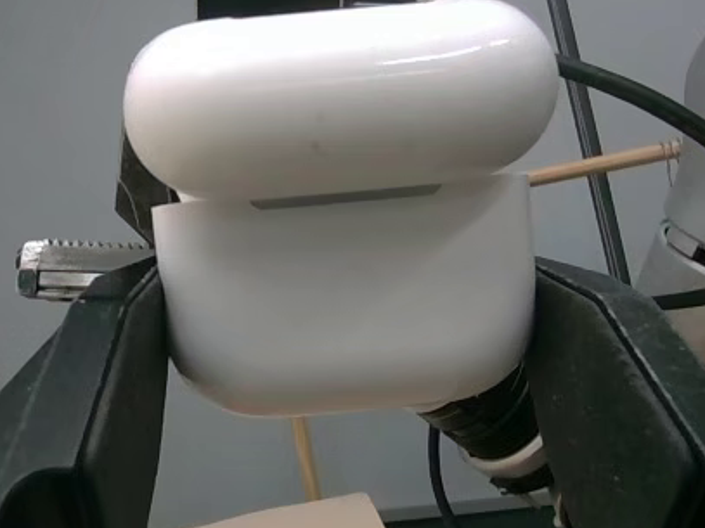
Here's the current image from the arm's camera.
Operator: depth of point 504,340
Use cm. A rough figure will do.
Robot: about 9 centimeters
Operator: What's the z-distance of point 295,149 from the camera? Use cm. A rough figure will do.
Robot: about 8 centimeters
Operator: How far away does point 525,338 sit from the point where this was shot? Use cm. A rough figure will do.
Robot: about 9 centimeters
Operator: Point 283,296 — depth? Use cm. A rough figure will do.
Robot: about 9 centimeters
